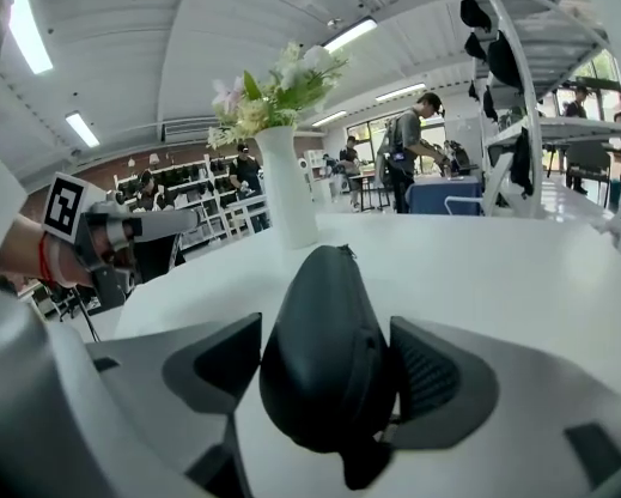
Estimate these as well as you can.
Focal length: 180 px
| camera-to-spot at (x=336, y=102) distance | 3.800 metres. |
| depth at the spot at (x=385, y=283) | 0.206 metres. |
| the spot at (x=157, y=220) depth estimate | 0.160 metres. |
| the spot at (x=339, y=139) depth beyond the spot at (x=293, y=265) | 4.293 metres. |
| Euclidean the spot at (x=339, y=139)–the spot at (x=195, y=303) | 5.518 metres. |
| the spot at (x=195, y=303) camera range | 0.252 metres. |
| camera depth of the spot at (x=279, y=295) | 0.237 metres. |
